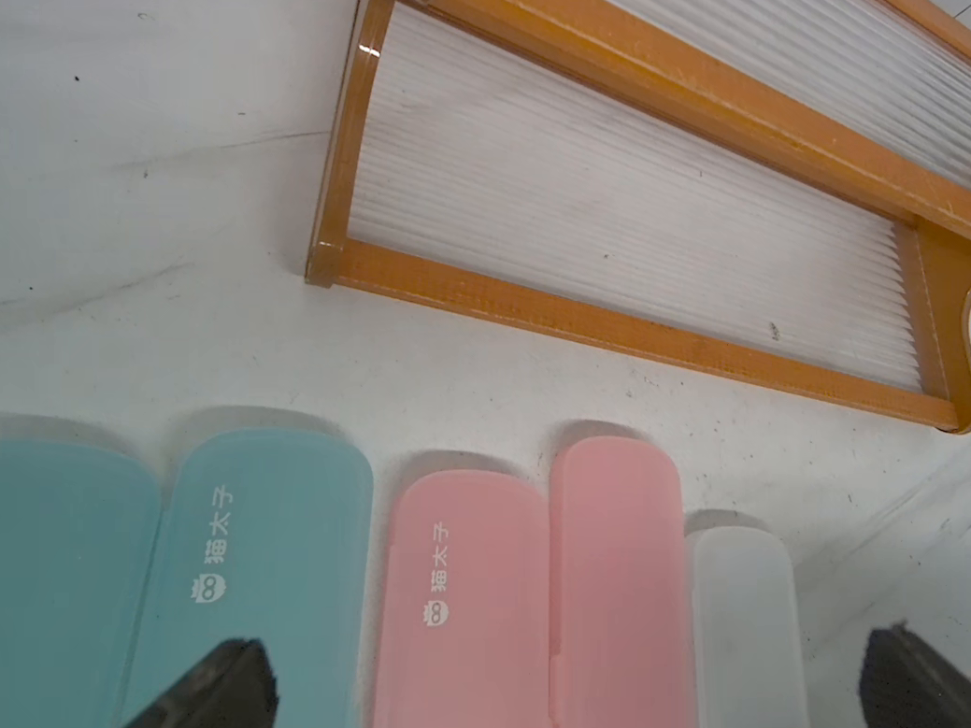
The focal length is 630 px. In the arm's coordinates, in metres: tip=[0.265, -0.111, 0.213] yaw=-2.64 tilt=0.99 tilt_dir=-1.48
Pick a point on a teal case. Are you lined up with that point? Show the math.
Teal case: pixel (259, 567)
Where the gripper would land if it went straight down: (298, 619)
Gap right in the image: about -0.016 m
Gap up in the image: about 0.017 m
Image right, in the arm's axes = (cos(yaw), sin(yaw)) = (cos(-2.64), sin(-2.64)) = (-0.877, -0.481)
Image up, in the arm's axes = (-sin(yaw), cos(yaw)) = (0.481, -0.877)
Move = gap right * image right + gap up * image up = -0.016 * (-0.877, -0.481) + 0.017 * (0.481, -0.877) = (0.022, -0.007) m
Target = tip + move = (0.265, -0.111) + (0.022, -0.007) = (0.287, -0.118) m
Length of the move = sqrt(0.022^2 + (-0.007)^2) = 0.023 m
Lined up (within 0.02 m)? 0.023 >= 0.02, so no
